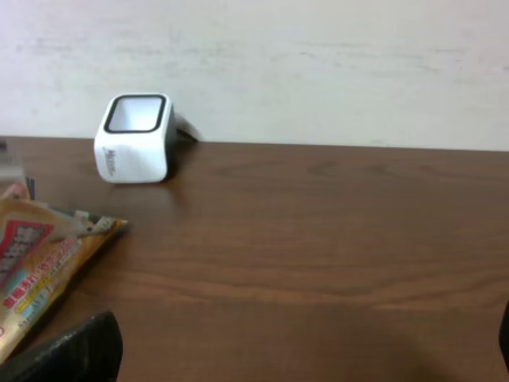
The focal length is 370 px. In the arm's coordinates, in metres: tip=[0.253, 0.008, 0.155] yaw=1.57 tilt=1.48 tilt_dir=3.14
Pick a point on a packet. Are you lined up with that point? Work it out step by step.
Packet: pixel (20, 269)
Where the gripper would land if it went straight down: below the image
Offset right in the image ≈ -0.229 m
Offset up in the image ≈ 0.168 m
Image right, in the arm's axes = (cos(yaw), sin(yaw)) = (cos(1.57), sin(1.57)) = (0.001, 1.000)
Image up, in the arm's axes = (-sin(yaw), cos(yaw)) = (-1.000, 0.001)
Move = offset right × image right + offset up × image up = -0.229 × (0.001, 1.000) + 0.168 × (-1.000, 0.001) = (-0.168, -0.229) m
New position = tip + move = (0.253, 0.008) + (-0.168, -0.229) = (0.085, -0.221) m
Length of the move = √((-0.168)² + (-0.229)²) = 0.284 m
Lined up (within 0.02 m)? 0.284 ≥ 0.02, so no
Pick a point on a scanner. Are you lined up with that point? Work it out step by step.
Scanner: pixel (135, 138)
Where the gripper would land if it went straight down: below the image
Offset right in the image ≈ -0.211 m
Offset up in the image ≈ 0.376 m
Image right, in the arm's axes = (cos(yaw), sin(yaw)) = (cos(1.57), sin(1.57)) = (0.001, 1.000)
Image up, in the arm's axes = (-sin(yaw), cos(yaw)) = (-1.000, 0.001)
Move = offset right × image right + offset up × image up = -0.211 × (0.001, 1.000) + 0.376 × (-1.000, 0.001) = (-0.376, -0.211) m
New position = tip + move = (0.253, 0.008) + (-0.376, -0.211) = (-0.123, -0.203) m
Length of the move = √((-0.376)² + (-0.211)²) = 0.431 m
Lined up (within 0.02 m)? 0.431 ≥ 0.02, so no
